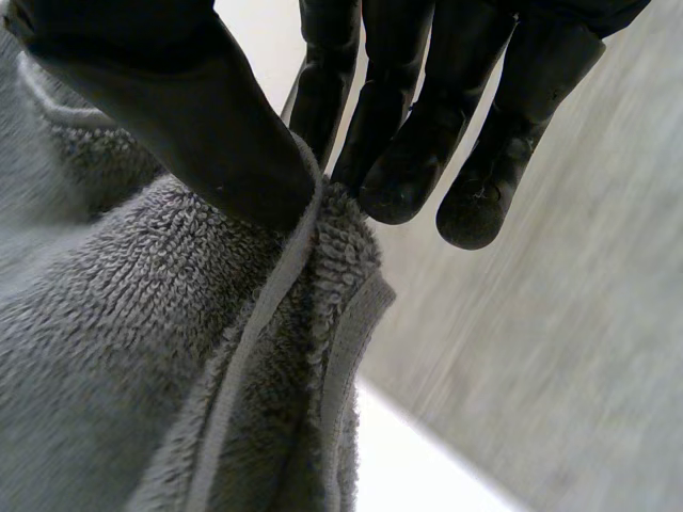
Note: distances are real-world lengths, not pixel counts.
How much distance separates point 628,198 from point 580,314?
0.167 meters

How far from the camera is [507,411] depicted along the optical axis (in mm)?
617

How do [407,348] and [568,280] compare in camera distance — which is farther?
[407,348]

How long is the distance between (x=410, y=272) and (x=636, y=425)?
37.2 cm

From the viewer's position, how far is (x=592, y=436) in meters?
0.553

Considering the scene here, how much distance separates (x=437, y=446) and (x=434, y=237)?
0.333 metres

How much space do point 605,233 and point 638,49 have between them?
25.4cm

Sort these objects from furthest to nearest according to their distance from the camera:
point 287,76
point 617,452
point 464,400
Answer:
1. point 287,76
2. point 464,400
3. point 617,452

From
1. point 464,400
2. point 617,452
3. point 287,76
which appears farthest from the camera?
point 287,76

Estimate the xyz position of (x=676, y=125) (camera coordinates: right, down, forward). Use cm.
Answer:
(43.6, -16.4, 53.7)

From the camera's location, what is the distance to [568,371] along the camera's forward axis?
22.76 inches

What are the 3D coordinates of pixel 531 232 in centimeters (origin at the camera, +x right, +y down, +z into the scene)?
(28.9, -3.1, 62.4)

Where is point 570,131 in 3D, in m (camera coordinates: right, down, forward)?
(0.338, -0.176, 0.607)

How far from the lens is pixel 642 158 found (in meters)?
0.554

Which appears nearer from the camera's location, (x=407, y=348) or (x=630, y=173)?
(x=630, y=173)

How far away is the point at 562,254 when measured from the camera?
1.956 ft

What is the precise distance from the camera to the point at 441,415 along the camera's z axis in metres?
0.672

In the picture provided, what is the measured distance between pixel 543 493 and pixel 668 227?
39.4 centimetres

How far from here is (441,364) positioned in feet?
2.234

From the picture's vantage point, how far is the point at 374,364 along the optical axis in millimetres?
749

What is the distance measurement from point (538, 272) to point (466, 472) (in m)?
0.313

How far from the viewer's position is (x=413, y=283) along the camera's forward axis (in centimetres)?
72.4
